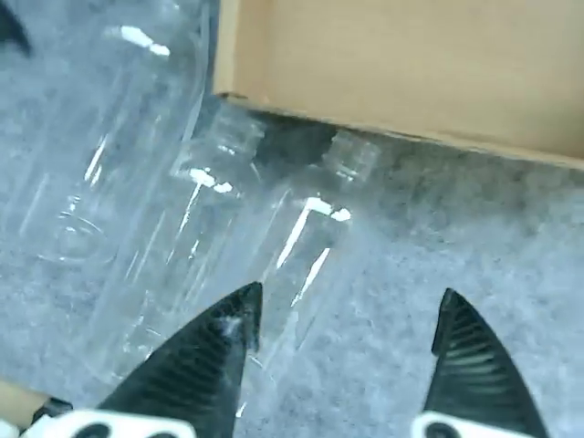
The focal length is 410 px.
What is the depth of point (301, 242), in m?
0.174
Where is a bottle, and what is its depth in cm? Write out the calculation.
Position in the image: (305, 257)
Edges: (251, 403), (352, 134)
Apparent size = √((352 - 251)² + (403 - 134)²) = 287 px
Physical size ≈ 13.0 cm
Distance = focal length × physical size / apparent size = 410 × 13.0 / 287 = 18.6 cm
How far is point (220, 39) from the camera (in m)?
0.121
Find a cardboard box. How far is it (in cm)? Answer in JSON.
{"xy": [477, 75], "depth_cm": 15.3}
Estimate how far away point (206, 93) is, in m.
0.166
